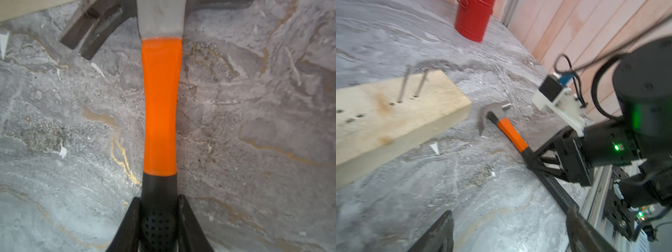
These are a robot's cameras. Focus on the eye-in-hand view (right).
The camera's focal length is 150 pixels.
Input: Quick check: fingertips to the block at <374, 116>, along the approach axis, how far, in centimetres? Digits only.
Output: 8.5
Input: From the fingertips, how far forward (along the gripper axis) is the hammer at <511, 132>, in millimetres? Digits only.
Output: 186
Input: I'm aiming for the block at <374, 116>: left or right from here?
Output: left
